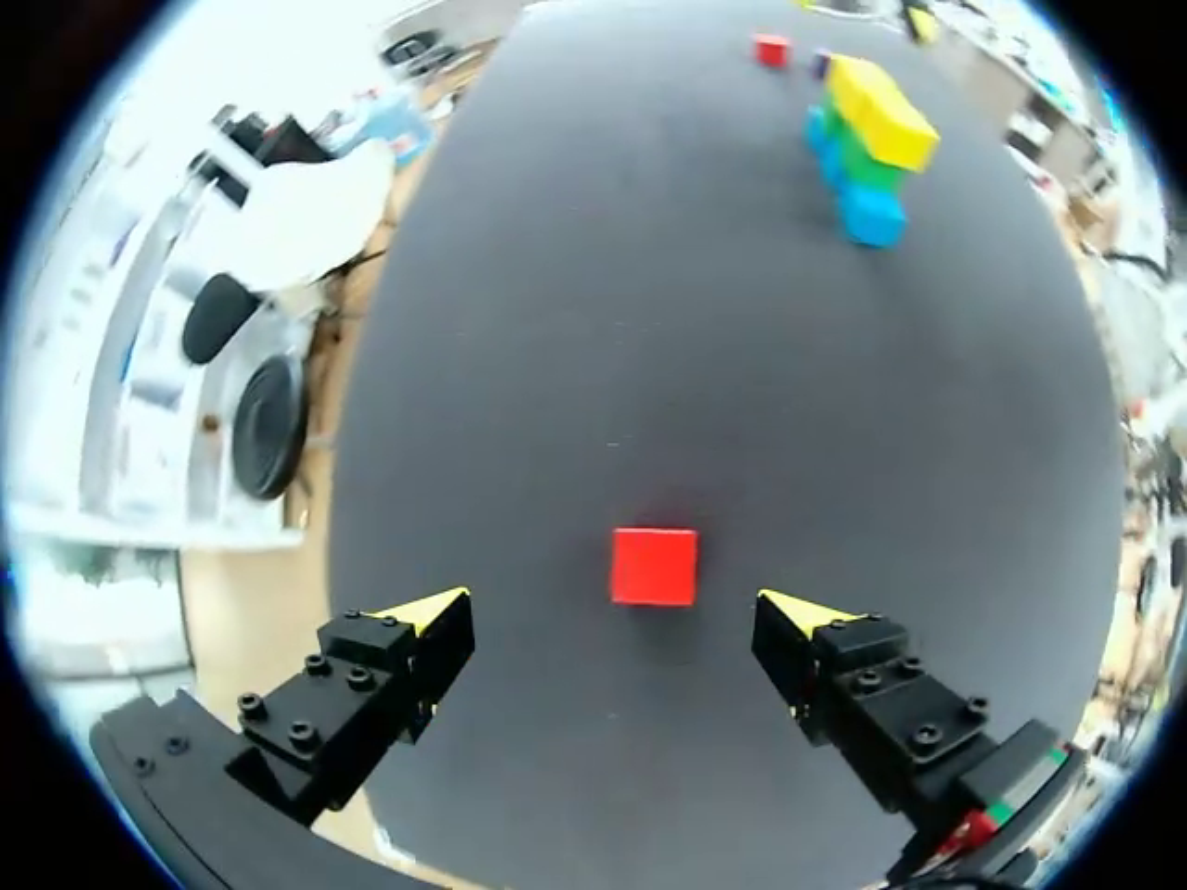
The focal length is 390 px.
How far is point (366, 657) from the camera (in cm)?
6.0
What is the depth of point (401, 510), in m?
0.204
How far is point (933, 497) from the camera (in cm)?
15.7
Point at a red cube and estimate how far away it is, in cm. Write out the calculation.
Position in the image: (653, 566)
Opposite edges: (611, 565), (696, 569)
Apparent size = √((696 − 611)² + (569 − 565)²) = 85 px
Real size ≈ 3.4 cm
Depth = focal length × real size ÷ apparent size = 390 × 3.4 ÷ 85 = 15.6 cm
